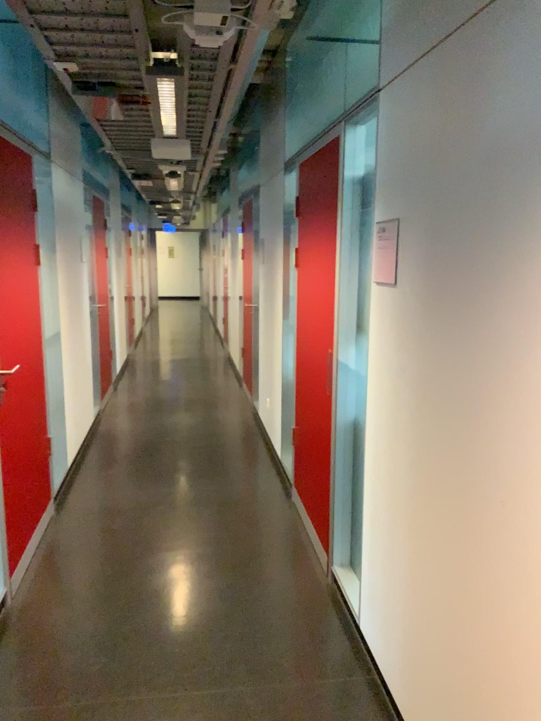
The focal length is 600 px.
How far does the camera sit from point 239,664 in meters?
2.35

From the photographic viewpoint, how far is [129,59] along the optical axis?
2.29 meters

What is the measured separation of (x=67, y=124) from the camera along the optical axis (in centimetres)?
422

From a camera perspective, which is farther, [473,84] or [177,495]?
[177,495]

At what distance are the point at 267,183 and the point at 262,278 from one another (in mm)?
771

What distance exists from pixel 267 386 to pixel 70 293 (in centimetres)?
161

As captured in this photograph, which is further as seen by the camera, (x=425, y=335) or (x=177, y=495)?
(x=177, y=495)

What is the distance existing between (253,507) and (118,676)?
63.6 inches

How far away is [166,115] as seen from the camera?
3135 millimetres

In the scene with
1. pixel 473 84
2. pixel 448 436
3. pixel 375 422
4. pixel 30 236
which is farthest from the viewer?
pixel 30 236

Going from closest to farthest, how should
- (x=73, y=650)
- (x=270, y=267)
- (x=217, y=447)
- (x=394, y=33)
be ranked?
(x=394, y=33)
(x=73, y=650)
(x=270, y=267)
(x=217, y=447)

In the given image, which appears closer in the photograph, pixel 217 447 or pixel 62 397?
pixel 62 397

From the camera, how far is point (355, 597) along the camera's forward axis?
8.12 ft

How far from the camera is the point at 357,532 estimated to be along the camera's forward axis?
2.46 metres

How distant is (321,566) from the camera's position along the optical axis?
3047mm

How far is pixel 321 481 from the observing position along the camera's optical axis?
3.16 meters

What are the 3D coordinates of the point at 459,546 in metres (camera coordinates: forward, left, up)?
(1.53, -0.48, -0.49)

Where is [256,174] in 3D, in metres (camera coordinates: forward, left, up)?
(4.82, 0.10, 1.42)

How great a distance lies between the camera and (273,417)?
458 cm

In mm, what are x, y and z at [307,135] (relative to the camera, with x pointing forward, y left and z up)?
(4094, -256, 1476)

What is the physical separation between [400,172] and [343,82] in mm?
2363

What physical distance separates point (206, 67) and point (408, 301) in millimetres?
1301

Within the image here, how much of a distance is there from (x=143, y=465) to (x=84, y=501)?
0.70m
